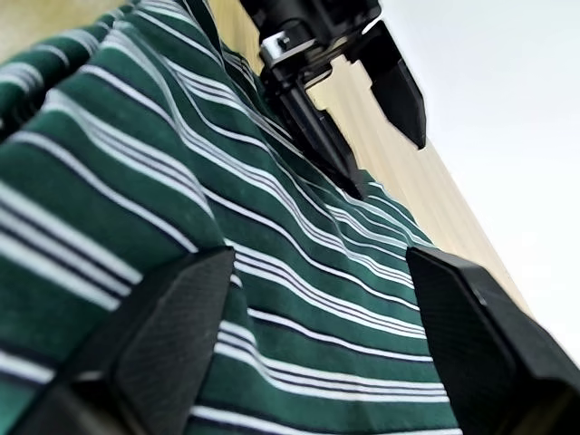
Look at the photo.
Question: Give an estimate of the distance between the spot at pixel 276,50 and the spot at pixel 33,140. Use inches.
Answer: 4.8 in

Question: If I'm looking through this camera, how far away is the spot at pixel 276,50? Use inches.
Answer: 5.9 in

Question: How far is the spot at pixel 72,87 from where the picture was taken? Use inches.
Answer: 3.6 in

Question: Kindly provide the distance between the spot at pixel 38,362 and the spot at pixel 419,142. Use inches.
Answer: 9.0 in

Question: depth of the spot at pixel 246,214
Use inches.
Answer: 5.2 in

